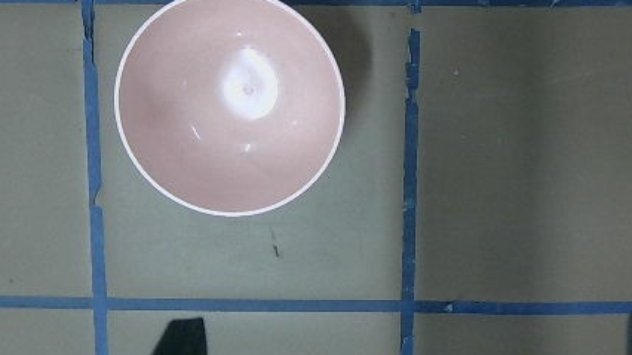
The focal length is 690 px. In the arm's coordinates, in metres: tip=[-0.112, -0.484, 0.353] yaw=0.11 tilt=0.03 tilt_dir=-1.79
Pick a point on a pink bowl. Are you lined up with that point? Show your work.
Pink bowl: pixel (230, 91)
Where the gripper would land: (379, 101)
Offset right in the picture ≈ -0.111 m
Offset up in the picture ≈ 0.010 m
Picture right, in the arm's axes = (cos(yaw), sin(yaw)) = (cos(0.11), sin(0.11)) = (0.994, 0.110)
Picture up, in the arm's axes = (-sin(yaw), cos(yaw)) = (-0.110, 0.994)
Move = offset right * picture right + offset up * picture up = -0.111 * (0.994, 0.110) + 0.010 * (-0.110, 0.994) = (-0.111, -0.002) m
New position = tip + move = (-0.112, -0.484) + (-0.111, -0.002) = (-0.223, -0.486) m
Length of the move = sqrt((-0.111)^2 + (-0.002)^2) = 0.111 m
Lined up (within 0.02 m)? 0.111 >= 0.02, so no
